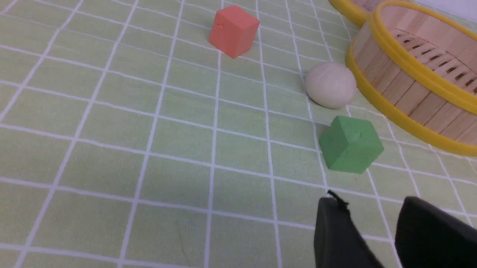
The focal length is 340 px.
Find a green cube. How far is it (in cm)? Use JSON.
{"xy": [350, 143], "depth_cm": 27.5}
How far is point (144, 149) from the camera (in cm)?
24.6
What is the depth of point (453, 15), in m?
0.77
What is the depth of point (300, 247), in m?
0.23
